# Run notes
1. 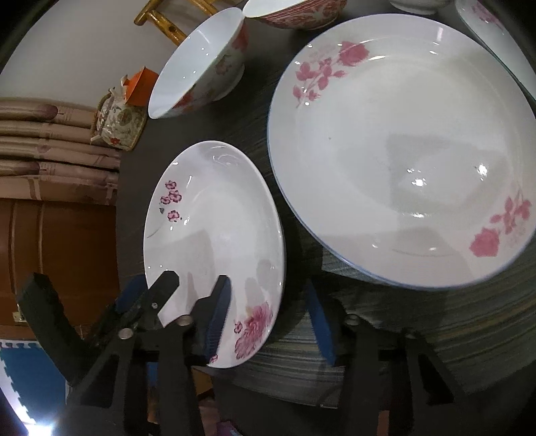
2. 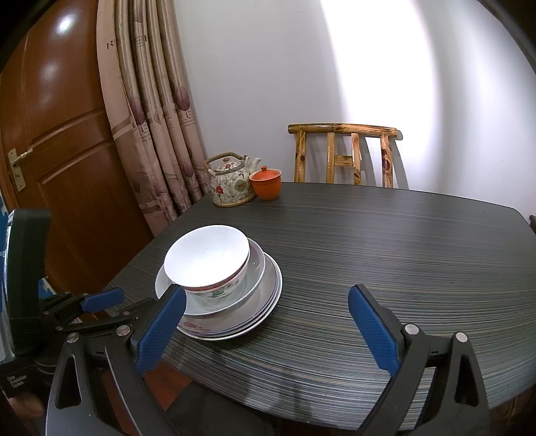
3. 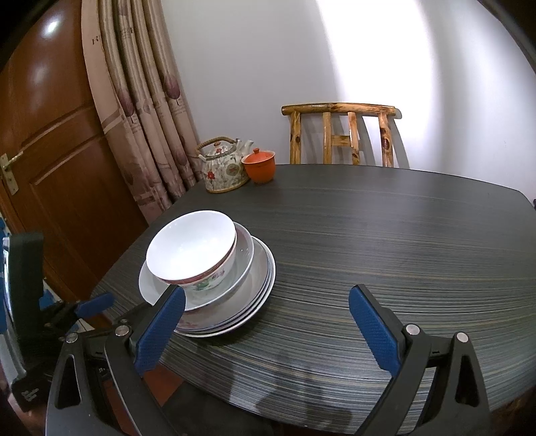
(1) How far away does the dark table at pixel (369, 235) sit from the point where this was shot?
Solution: 31 cm
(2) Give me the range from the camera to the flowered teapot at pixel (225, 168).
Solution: 51 cm
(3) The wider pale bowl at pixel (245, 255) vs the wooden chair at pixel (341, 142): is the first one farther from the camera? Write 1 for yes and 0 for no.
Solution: 0
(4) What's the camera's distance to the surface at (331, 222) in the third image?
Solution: 36 cm
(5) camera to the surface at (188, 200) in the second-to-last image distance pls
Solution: 97 cm
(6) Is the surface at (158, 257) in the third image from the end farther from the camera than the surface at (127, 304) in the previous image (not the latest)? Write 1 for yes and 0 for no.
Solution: 0
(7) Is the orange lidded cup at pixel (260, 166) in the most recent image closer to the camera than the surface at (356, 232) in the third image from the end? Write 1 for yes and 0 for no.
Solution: 0
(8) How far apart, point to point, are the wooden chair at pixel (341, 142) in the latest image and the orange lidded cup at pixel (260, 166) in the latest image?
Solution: 31 cm
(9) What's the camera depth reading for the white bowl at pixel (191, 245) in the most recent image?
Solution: 25 cm
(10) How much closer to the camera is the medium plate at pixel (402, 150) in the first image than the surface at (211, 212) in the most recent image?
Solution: 17 cm
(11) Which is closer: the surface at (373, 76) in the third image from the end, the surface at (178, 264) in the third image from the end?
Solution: the surface at (373, 76) in the third image from the end
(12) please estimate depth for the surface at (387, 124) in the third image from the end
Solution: 10 cm
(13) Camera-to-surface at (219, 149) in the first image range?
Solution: 14 cm
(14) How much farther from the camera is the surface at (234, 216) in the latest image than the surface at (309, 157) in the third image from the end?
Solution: 32 cm
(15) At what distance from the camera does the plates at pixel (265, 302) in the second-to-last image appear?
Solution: 25 cm
